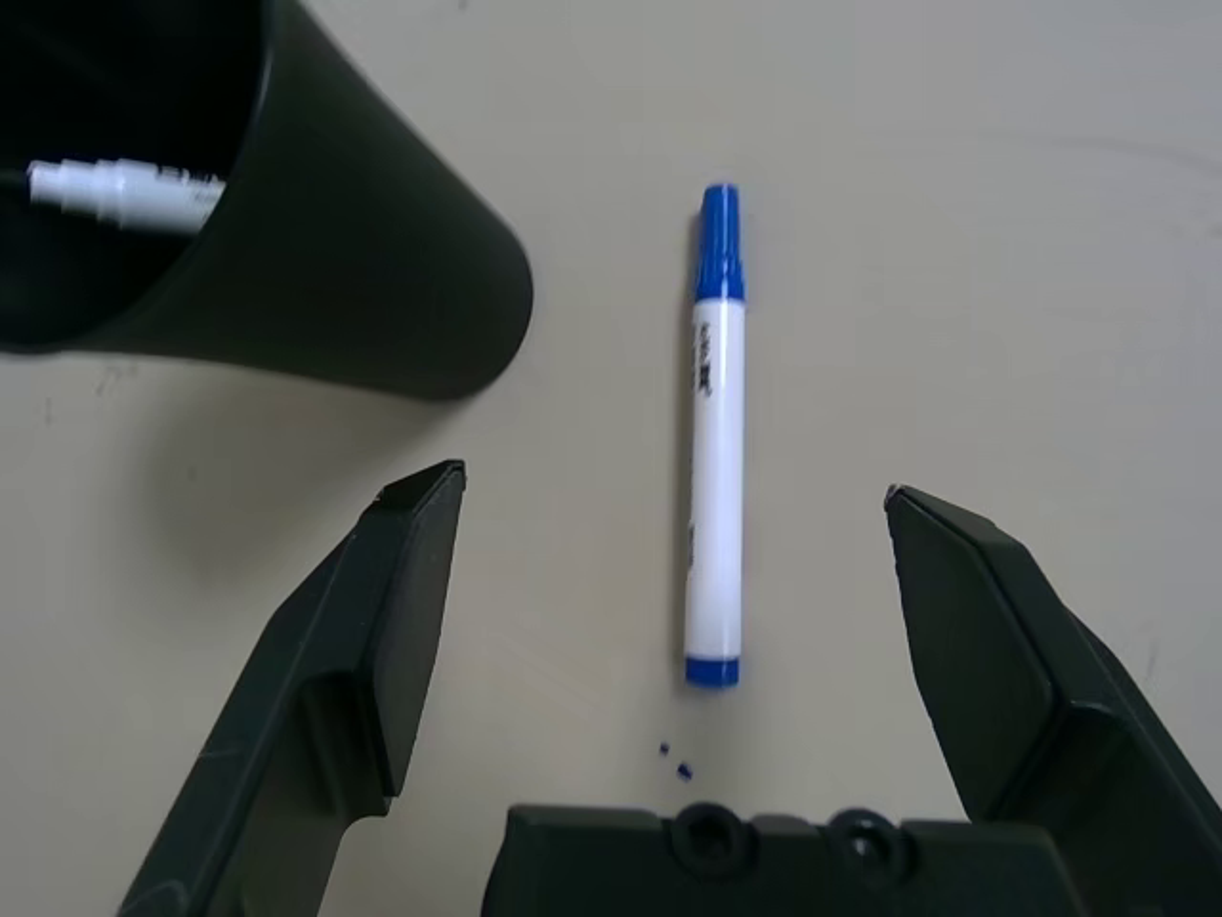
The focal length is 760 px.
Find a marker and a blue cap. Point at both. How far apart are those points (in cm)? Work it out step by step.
Marker: at (718, 316), depth: about 19.6 cm
Blue cap: at (718, 272), depth: about 19.6 cm
Offset in the image plane: about 1.1 cm
Depth offset = 19.6 - 19.6 = 0.0 cm
Distance = sqrt(offset in the image plane^2 + depth offset^2) = sqrt(1.1^2 + 0.0^2) = 1.1 cm
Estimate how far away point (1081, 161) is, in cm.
17.9
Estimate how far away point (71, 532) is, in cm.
27.3
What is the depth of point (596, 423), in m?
0.212
